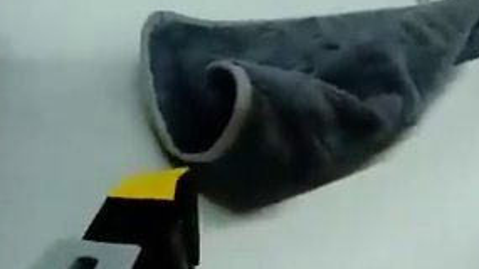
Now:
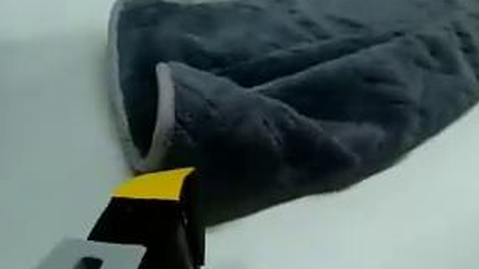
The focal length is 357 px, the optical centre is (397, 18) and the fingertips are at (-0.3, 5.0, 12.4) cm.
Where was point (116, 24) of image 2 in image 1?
[148, 45]
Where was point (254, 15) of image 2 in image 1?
[280, 39]
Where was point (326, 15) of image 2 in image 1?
[351, 40]
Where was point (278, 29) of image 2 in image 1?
[304, 53]
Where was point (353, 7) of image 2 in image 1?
[374, 30]
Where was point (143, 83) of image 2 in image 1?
[178, 101]
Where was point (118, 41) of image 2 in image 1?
[151, 61]
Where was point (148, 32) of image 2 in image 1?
[179, 54]
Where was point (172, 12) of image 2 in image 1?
[200, 35]
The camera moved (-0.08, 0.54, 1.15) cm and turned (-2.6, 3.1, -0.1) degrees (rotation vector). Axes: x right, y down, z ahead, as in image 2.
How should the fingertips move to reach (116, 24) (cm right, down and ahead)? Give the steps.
Match in image 1: (148, 45)
Lens distortion: too large to triangulate
Estimated depth ≈ 21.5 cm
Right of the camera ≈ -21.9 cm
Down from the camera ≈ 0.5 cm
From the fingertips = (right, down, depth) - fingertips = (-21.9, 0.5, 21.5) - (-0.3, 5.0, 12.4) = (-21.6, -4.5, 9.1) cm
Would closing now pinch that exact spot? no
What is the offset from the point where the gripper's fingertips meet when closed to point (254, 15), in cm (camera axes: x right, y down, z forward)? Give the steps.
Match in image 1: (280, 39)
Lens distortion: small
Corrected for the turn = (280, 39) rotated by (2.6, -3.1, 0.1) degrees = (258, 23)
Shift in y = 23 - 15 = 8 px, too small to triangulate
Estimated depth ≈ 30.4 cm
Right of the camera ≈ -12.8 cm
Down from the camera ≈ -0.2 cm
From the fingertips = (right, down, depth) - fingertips = (-12.8, -0.2, 30.4) - (-0.3, 5.0, 12.4) = (-12.5, -5.2, 18.0) cm
Would closing now pinch that exact spot? no
